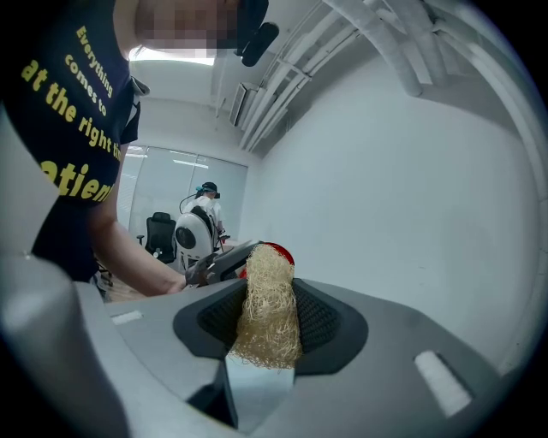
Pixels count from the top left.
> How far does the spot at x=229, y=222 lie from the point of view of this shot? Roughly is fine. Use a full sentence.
In this image, the depth of the spot at x=229, y=222 is roughly 259 cm.
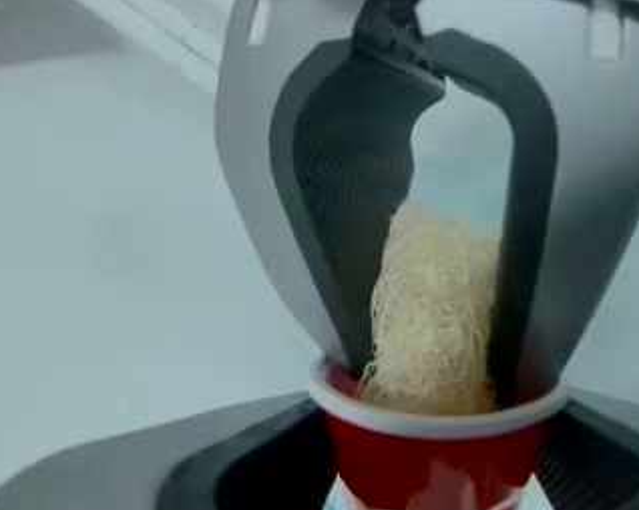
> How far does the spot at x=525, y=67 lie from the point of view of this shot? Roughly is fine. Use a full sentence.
In this image, the depth of the spot at x=525, y=67 is roughly 5 cm.
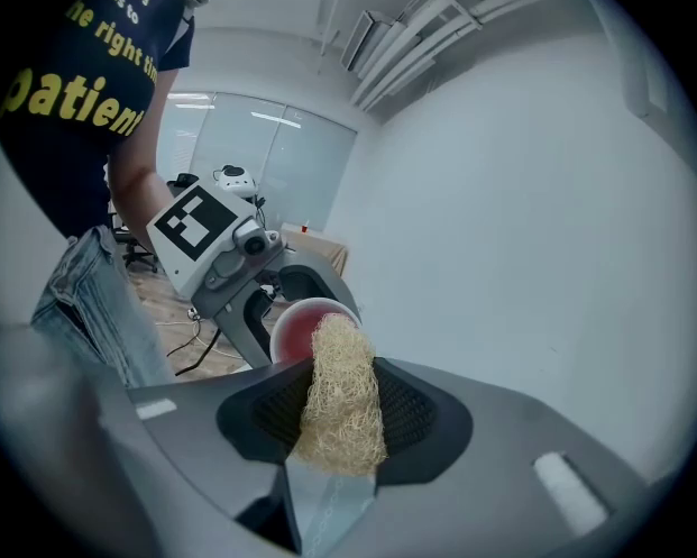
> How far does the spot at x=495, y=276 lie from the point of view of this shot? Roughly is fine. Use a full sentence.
In this image, the depth of the spot at x=495, y=276 is roughly 57 cm.
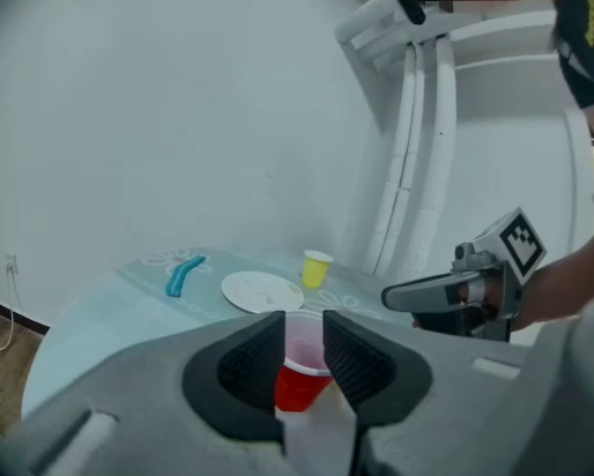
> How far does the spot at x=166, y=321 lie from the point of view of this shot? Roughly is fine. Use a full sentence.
In this image, the depth of the spot at x=166, y=321 is roughly 19 cm.
